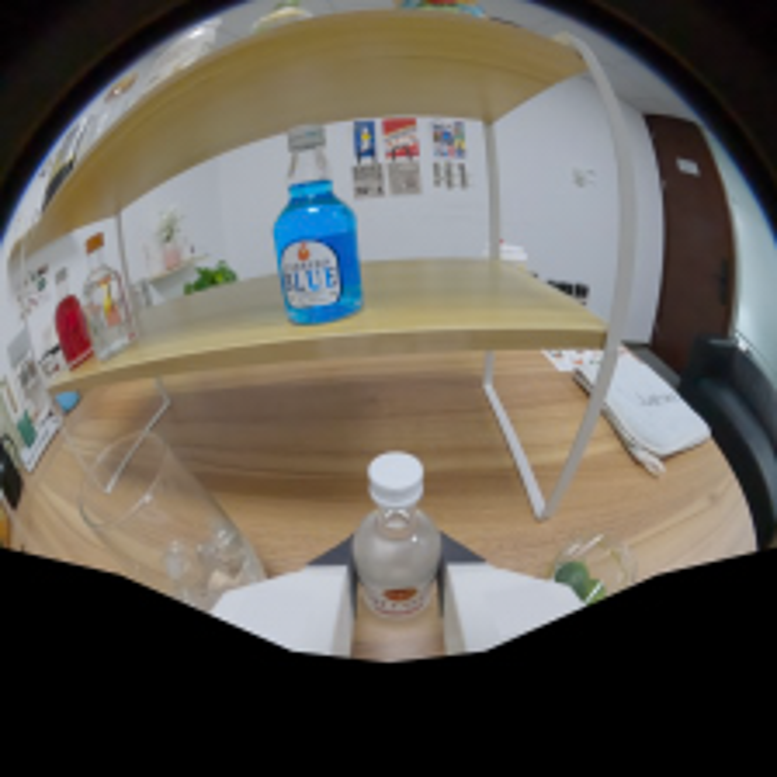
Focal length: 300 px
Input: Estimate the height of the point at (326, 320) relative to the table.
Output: About 16.1 cm.
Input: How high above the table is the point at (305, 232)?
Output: About 20.3 cm.
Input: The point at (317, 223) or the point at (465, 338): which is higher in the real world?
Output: The point at (317, 223).
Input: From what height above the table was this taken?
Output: About 20.5 cm.
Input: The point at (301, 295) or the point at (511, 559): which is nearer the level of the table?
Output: The point at (511, 559).
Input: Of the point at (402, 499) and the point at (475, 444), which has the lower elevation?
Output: The point at (475, 444).
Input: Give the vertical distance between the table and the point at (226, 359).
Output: About 15.3 cm.
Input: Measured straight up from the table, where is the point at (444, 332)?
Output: About 15.8 cm.
